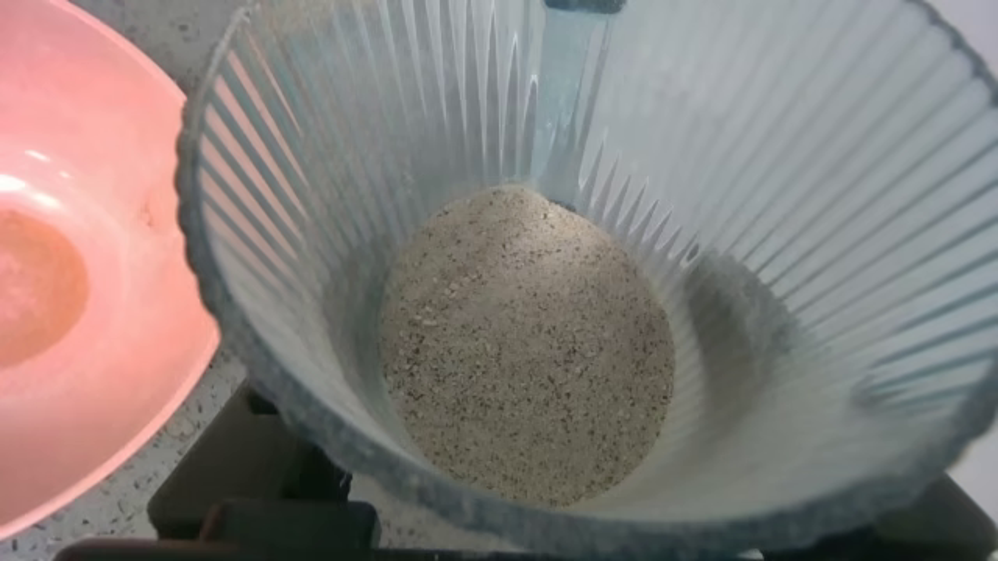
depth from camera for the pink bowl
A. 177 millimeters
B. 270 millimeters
A. 177 millimeters

